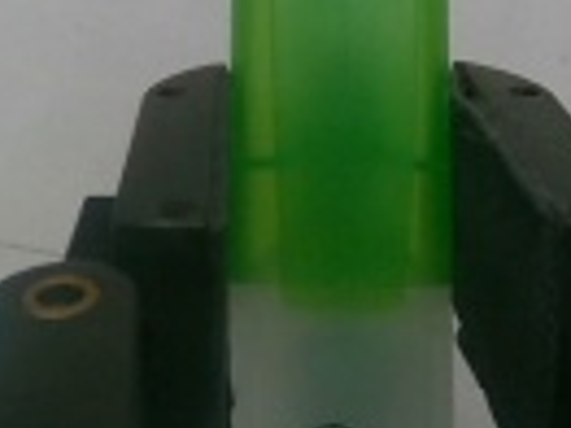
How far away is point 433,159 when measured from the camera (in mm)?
93

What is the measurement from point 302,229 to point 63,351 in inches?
1.22

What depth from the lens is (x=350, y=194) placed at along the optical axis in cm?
9.1

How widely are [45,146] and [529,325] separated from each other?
150 mm

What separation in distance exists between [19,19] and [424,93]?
15.6cm

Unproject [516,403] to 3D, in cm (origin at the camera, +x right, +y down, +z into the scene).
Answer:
(2.0, 1.6, 8.4)

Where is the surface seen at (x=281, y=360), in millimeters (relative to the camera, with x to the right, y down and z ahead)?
(-1, 13, 89)

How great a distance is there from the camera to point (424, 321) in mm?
92

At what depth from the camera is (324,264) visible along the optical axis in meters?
0.090

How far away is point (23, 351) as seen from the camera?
6.5cm

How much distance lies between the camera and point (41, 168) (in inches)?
8.14

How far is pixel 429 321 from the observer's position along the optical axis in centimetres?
9.2

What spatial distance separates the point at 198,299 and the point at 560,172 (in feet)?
0.105

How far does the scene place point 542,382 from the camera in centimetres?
7.8

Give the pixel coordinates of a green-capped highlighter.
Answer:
(337, 111)
